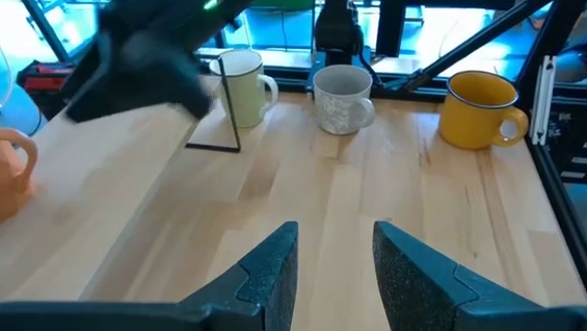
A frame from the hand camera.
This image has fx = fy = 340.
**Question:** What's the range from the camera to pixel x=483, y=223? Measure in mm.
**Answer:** 478

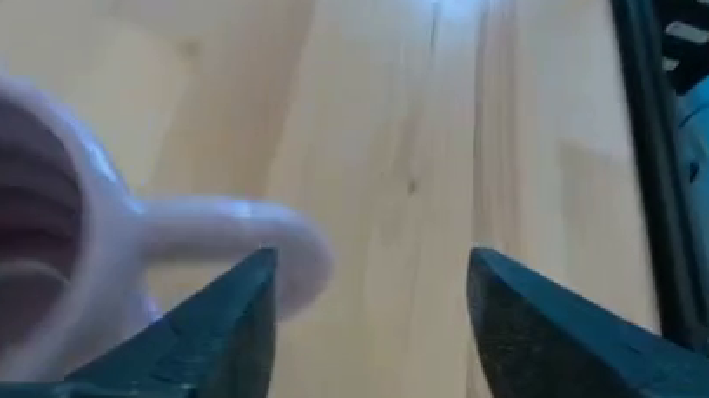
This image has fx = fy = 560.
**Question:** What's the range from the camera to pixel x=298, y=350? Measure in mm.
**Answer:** 216

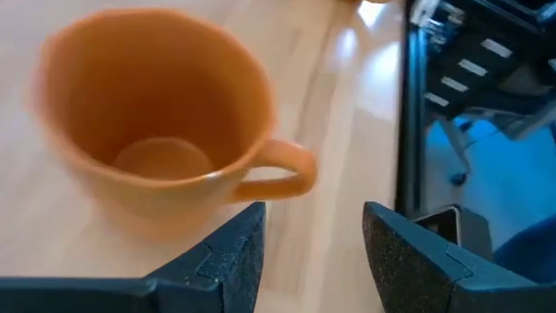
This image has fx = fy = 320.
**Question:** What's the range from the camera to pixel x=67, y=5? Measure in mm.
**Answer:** 252

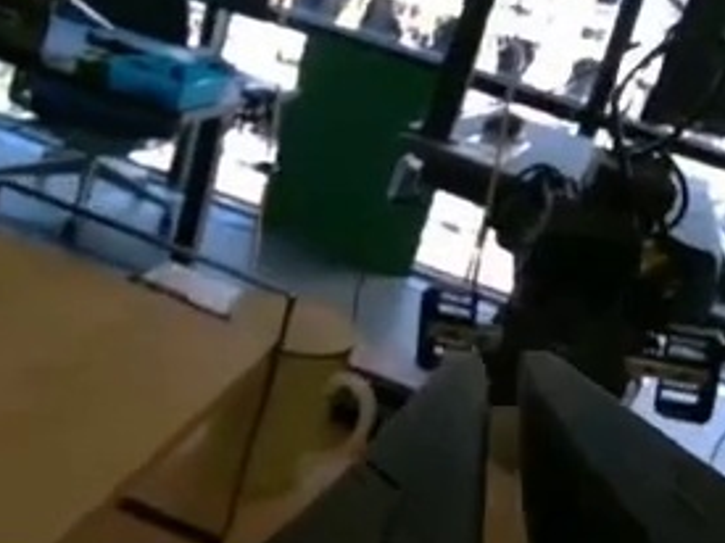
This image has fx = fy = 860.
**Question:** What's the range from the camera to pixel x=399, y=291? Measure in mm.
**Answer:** 3312

